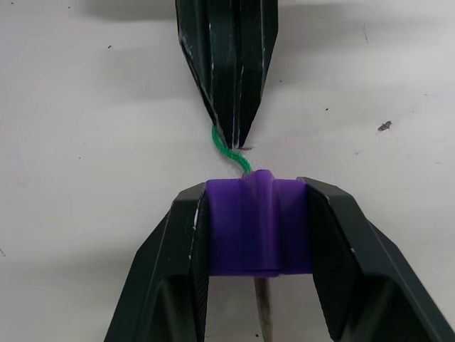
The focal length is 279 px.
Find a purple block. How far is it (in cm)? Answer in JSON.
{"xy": [260, 228], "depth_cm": 7.9}
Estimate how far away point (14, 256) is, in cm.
9.5
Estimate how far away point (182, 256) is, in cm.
6.2
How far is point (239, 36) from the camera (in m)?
0.09
